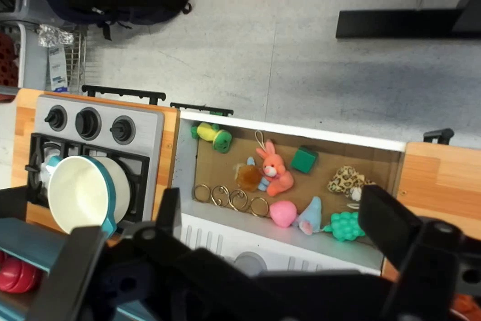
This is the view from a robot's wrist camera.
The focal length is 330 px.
(1) Sweeping the leopard-print toy located at (347,182) away from the yellow-and-green toy located at (206,130) means moving it which way in the image, right or left?
Solution: Right.
(2) From the camera's view, a person staring at the yellow-and-green toy located at (206,130) hears 'look at the leopard-print toy located at (347,182)'. Which way do they turn, right or left?
Solution: Right.
